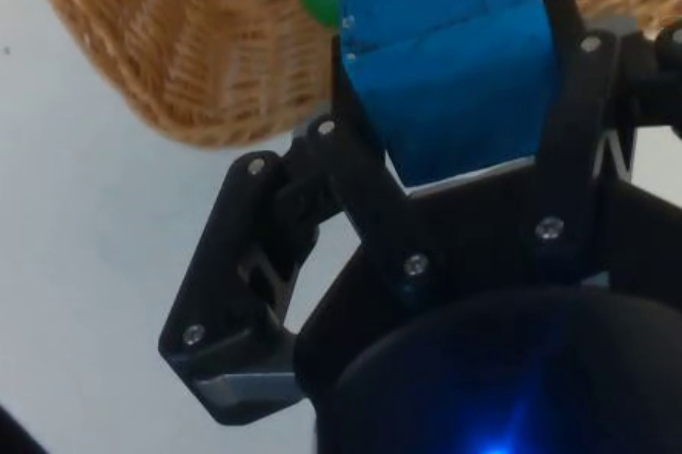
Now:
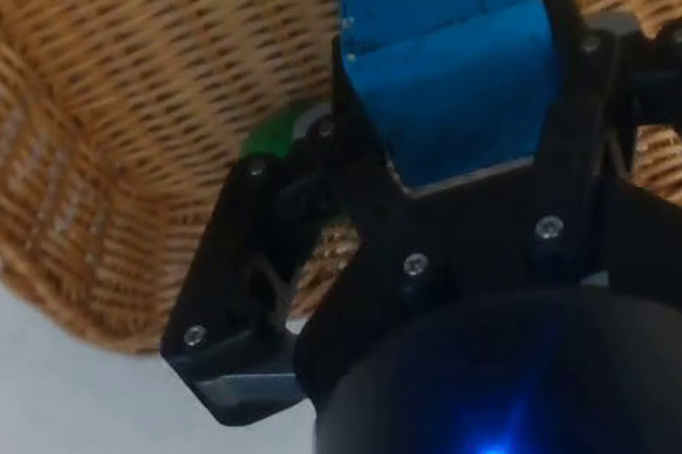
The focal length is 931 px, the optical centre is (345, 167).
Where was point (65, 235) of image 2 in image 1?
[145, 29]
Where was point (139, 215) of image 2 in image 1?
[205, 27]
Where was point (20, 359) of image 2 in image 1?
[86, 181]
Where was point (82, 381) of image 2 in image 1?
[139, 207]
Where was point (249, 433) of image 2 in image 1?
hidden
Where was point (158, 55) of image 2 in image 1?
out of view
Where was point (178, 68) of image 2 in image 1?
out of view
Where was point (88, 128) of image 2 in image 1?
out of view
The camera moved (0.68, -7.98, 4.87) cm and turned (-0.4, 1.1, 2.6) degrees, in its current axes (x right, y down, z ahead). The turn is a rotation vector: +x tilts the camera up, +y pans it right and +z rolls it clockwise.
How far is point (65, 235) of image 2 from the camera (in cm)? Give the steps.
Match in image 1: (145, 29)
Lens distortion: small
Corrected for the turn = (145, 29) rotated by (0.4, -1.1, -2.6) degrees = (120, 31)
Shift in y = 31 - 235 = -204 px
Pixels from centre = 31 - 167 = -136 px
Depth = (focal length × move down - pixels from centre × move ahead) / shift = (931 × (-7.98) - (-136) × 4.87) / (-204) = (-7429.38 - (-662.32)) / (-204) = -6767.06 / (-204) = 33.2 cm
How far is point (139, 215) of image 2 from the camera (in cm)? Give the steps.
Match in image 1: (205, 27)
Lens distortion: small
Corrected for the turn = (205, 27) rotated by (0.4, -1.1, -2.6) degrees = (180, 27)
Shift in y = 27 - 215 = -188 px
Pixels from centre = 27 - 167 = -140 px
Depth = (focal length × move down - pixels from centre × move ahead) / shift = (931 × (-7.98) - (-140) × 4.87) / (-188) = (-7429.38 - (-681.8)) / (-188) = -6747.58 / (-188) = 35.9 cm
